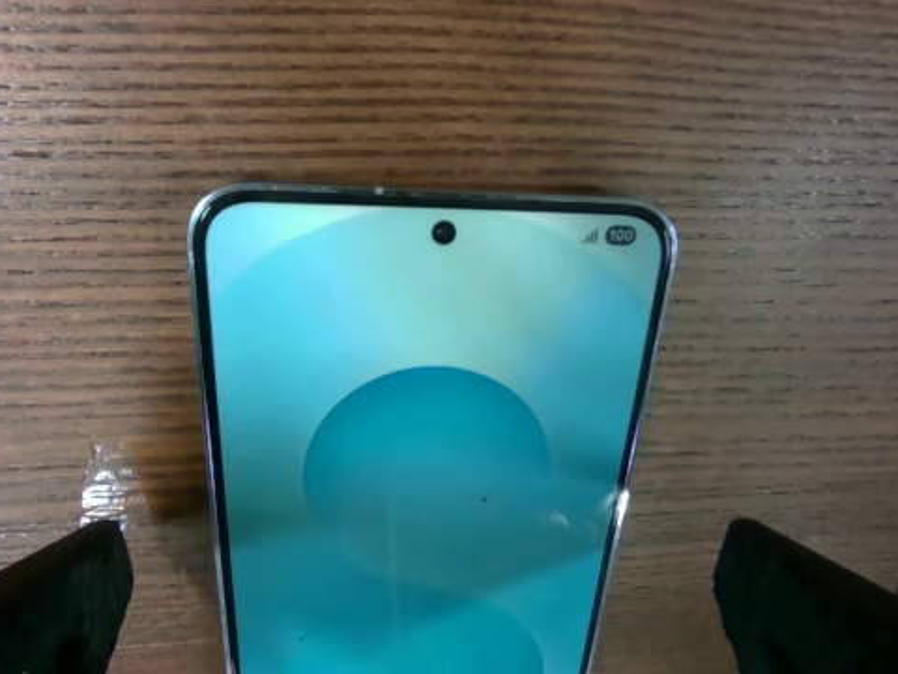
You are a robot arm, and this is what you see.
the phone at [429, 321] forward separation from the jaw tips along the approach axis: 11 millimeters
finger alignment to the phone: 1 millimeter to the right; 35 millimeters up
